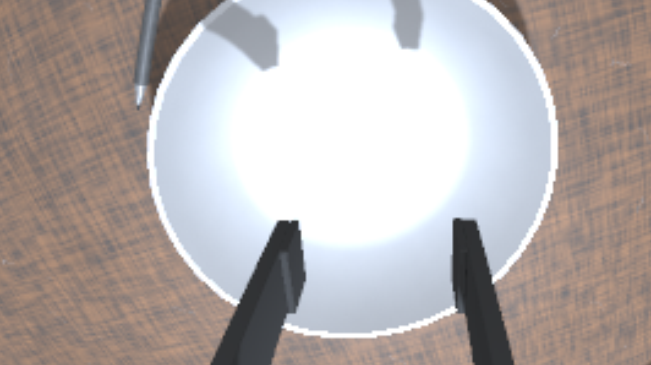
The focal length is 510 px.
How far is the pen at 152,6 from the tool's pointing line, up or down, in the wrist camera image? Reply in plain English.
In tool coordinates, the vertical delta from the gripper's pointing axis to the pen at 152,6 is 7.5 centimeters up.

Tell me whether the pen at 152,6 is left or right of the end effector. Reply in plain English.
To line up with the pen at 152,6, the gripper must shift left.

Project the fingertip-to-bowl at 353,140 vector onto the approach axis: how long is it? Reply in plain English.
The along-axis distance from the fingertips to the bowl at 353,140 works out to 9.6 centimeters.

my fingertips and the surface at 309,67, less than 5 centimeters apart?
no

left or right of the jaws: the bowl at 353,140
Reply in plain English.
With respect to the fingers, the bowl at 353,140 is located on the left.

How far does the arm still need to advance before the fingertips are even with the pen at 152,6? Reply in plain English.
To be level with the pen at 152,6, the gripper must still advance 7.6 centimeters.

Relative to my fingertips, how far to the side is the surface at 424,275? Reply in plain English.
Measured sideways from the fingers, the position of the surface at 424,275 is 2.0 centimeters right.

